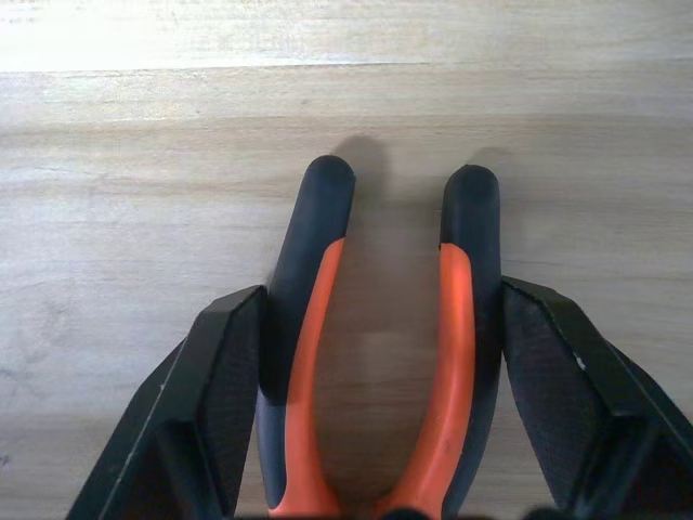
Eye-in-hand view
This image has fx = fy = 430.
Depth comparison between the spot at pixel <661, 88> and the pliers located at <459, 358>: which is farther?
spot at pixel <661, 88>

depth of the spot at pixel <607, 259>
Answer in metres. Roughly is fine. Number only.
0.11

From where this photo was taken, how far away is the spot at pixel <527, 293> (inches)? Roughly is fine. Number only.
3

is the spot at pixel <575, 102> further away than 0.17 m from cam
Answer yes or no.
No

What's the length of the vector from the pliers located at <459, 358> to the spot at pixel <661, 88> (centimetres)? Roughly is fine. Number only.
9

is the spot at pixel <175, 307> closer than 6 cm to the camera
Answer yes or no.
No

